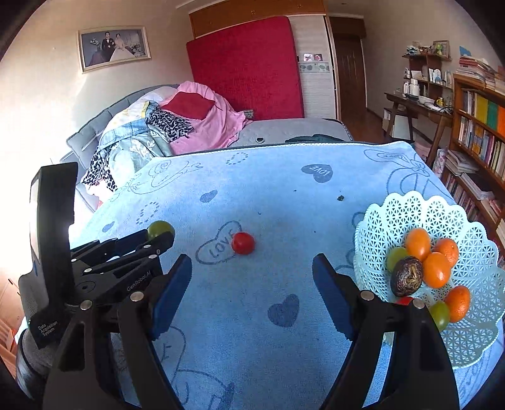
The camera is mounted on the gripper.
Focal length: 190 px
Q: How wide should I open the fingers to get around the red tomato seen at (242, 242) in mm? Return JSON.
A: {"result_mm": 29}
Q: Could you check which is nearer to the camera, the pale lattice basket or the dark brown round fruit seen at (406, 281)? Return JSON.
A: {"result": "dark brown round fruit"}
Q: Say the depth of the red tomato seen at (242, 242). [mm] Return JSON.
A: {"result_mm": 231}
